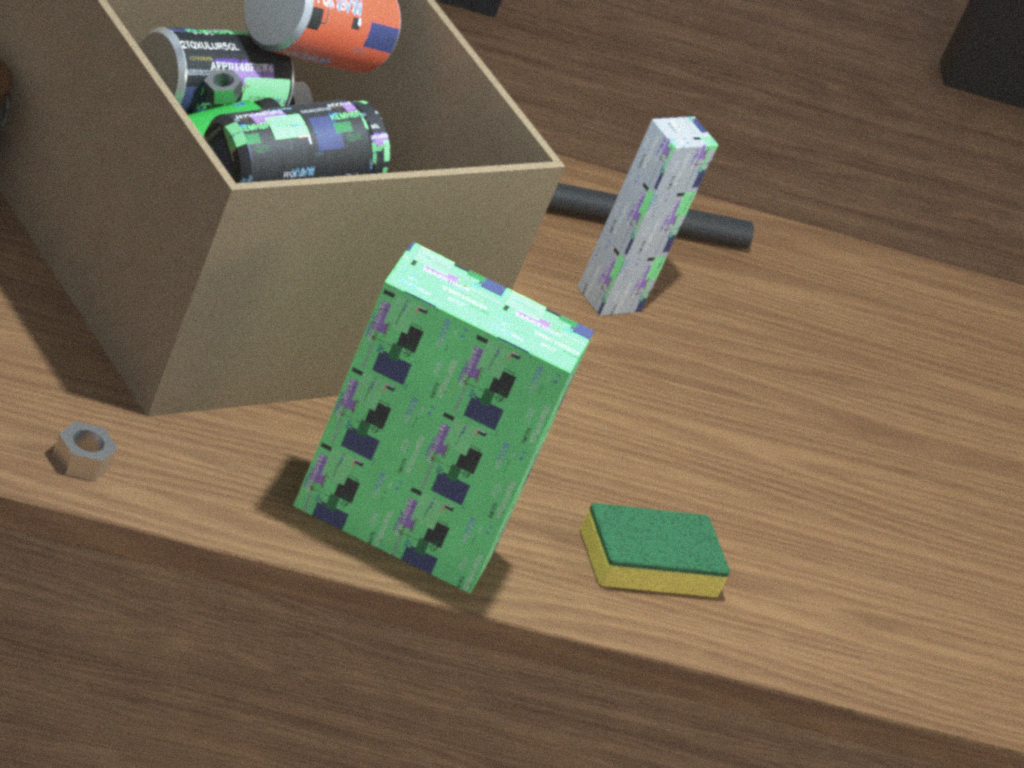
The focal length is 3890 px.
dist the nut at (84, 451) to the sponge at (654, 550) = 0.45 m
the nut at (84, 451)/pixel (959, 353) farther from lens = Pixel (959, 353)
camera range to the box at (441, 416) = 2.83 m
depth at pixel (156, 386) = 2.92 m
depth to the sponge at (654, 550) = 2.97 m
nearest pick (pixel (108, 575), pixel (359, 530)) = Pixel (359, 530)
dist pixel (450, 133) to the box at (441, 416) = 0.34 m
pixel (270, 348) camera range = 2.95 m
